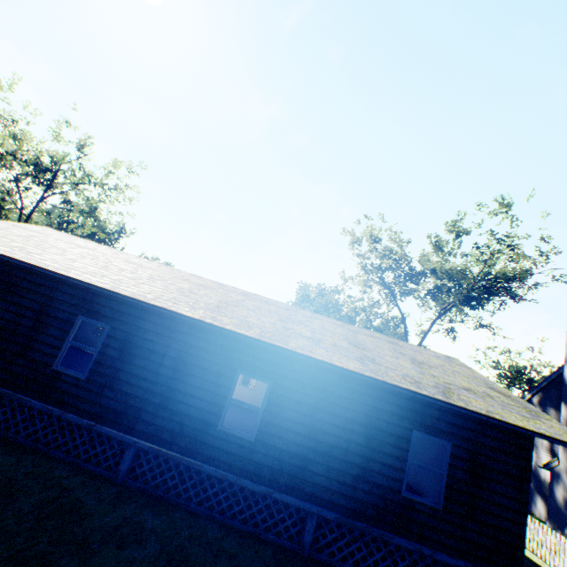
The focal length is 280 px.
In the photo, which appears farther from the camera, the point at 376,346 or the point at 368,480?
the point at 376,346

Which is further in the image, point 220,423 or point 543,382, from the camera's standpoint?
point 543,382

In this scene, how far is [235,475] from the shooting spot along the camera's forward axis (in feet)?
24.0

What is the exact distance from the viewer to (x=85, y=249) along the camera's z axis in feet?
38.9

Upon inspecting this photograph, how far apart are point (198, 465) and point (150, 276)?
250 inches

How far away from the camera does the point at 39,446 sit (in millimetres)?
7543

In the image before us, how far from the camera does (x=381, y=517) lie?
7086 millimetres

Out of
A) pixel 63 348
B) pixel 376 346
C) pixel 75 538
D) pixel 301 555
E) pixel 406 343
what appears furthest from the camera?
pixel 406 343

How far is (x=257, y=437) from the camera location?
298 inches

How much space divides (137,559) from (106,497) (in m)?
1.99

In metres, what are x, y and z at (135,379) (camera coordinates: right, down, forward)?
(-4.13, 2.69, 7.93)

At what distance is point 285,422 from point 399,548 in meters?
5.69

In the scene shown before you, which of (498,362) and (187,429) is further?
(498,362)

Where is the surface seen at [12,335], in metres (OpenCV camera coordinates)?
(-7.87, 1.51, 8.24)

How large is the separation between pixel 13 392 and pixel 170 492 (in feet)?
16.9

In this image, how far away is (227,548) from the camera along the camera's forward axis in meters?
6.25

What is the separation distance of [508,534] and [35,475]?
1141cm

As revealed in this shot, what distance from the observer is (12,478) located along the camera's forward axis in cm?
618

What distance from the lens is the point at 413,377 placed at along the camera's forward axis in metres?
7.66

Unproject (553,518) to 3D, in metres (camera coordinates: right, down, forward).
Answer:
(16.13, 14.07, 16.95)

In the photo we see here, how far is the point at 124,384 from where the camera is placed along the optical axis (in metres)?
7.90

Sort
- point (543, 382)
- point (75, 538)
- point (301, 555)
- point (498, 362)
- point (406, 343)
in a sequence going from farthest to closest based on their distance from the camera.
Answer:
1. point (498, 362)
2. point (543, 382)
3. point (406, 343)
4. point (301, 555)
5. point (75, 538)

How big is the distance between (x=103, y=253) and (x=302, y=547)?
486 inches
